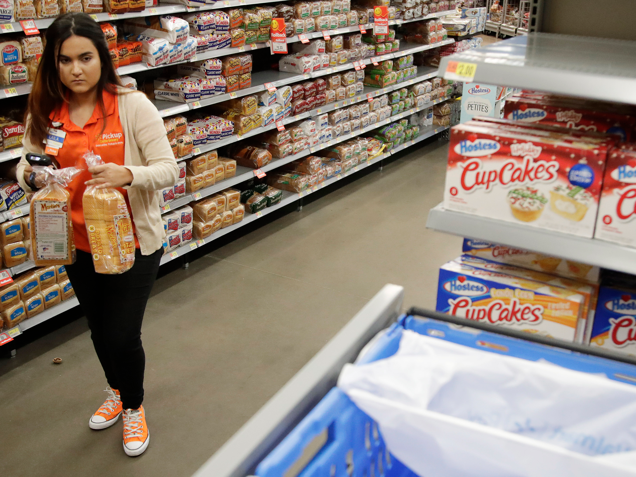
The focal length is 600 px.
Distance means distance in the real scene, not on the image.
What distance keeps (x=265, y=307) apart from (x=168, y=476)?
4.80 ft

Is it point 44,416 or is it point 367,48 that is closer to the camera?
point 44,416

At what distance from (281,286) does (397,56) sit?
11.1 ft

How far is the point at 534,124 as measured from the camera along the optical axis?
1505 mm

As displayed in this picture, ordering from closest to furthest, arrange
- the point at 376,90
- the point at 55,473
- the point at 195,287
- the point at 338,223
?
1. the point at 55,473
2. the point at 195,287
3. the point at 338,223
4. the point at 376,90

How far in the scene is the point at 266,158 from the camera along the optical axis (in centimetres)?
487

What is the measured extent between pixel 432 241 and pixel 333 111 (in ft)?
5.70

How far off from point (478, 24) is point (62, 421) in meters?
6.97

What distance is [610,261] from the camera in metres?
1.29

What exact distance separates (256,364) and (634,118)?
91.1 inches

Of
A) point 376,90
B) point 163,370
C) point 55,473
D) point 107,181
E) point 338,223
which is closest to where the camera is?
point 107,181

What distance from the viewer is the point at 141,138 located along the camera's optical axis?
2.18 m

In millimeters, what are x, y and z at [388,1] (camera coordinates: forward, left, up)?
(5957, -695, 2343)

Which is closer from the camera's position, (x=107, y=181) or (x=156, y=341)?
(x=107, y=181)

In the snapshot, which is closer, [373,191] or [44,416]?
[44,416]

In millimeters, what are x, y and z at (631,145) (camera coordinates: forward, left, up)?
(1336, -694, 206)

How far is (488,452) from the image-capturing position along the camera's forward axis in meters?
0.86

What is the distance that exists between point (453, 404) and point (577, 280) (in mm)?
686

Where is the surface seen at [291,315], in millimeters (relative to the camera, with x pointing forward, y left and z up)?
(3775, 166, -485)

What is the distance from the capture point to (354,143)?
602 centimetres

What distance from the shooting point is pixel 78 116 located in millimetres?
2176

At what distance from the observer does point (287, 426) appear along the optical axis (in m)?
0.95

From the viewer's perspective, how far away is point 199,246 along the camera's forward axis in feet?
14.7
